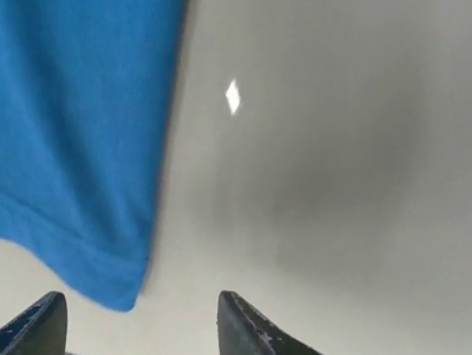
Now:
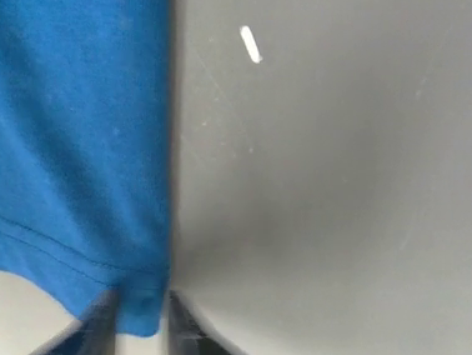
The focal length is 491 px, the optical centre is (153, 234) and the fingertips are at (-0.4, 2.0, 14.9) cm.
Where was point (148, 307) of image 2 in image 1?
[129, 287]
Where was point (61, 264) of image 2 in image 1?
[60, 242]
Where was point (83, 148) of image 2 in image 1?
[92, 152]
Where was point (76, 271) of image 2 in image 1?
[73, 250]
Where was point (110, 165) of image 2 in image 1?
[112, 170]
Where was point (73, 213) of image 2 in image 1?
[76, 202]
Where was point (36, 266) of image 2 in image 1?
[38, 240]
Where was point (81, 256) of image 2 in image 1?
[78, 238]
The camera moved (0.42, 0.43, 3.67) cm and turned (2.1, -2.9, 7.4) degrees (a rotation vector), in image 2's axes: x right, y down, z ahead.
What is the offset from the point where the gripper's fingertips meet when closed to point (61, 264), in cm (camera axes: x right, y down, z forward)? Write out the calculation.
Same point in image 1: (60, 242)
Lens distortion: small
With the camera's turn undone = (60, 242) rotated by (-2.1, 2.9, -7.4) degrees = (88, 270)
Shift in x = 88 - 61 = 27 px
Pixels from centre = 88 - 153 = -65 px
Depth = (focal length * move right - pixels from centre * move ahead) / shift = (491 * 0.42 - (-65) * 3.67) / 27 = (206.22 - (-238.55)) / 27 = 444.77 / 27 = 16.5 cm
Right of the camera = (x - centre x) * depth / focal length = (61 - 153) * 16.5 / 491 = -3.1 cm
Down from the camera = (y - centre y) * depth / focal length = (264 - 234) * 16.5 / 491 = 1.0 cm
Offset = (right, down, depth) - fingertips = (-3.1, 1.0, 16.5) - (-0.4, 2.0, 14.9) = (-2.7, -1.0, 1.6) cm
Between the fingers? no
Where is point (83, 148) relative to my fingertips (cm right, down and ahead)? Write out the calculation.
Same point in image 1: (92, 152)
Lens distortion: small
With the camera's turn undone = (92, 152) rotated by (-2.1, 2.9, -7.4) degrees = (109, 178)
Shift in y = 178 - 148 = 30 px
Pixels from centre = 178 - 234 = -56 px
Depth = (focal length * move down - pixels from centre * move ahead) / shift = (491 * 0.43 - (-56) * 3.67) / 30 = (211.13 - (-205.52)) / 30 = 416.65 / 30 = 13.9 cm
Right of the camera = (x - centre x) * depth / focal length = (83 - 153) * 13.9 / 491 = -2.0 cm
Down from the camera = (y - centre y) * depth / focal length = (148 - 234) * 13.9 / 491 = -2.4 cm
Offset = (right, down, depth) - fingertips = (-2.0, -2.4, 13.9) - (-0.4, 2.0, 14.9) = (-1.6, -4.4, -1.0) cm
Between the fingers? no
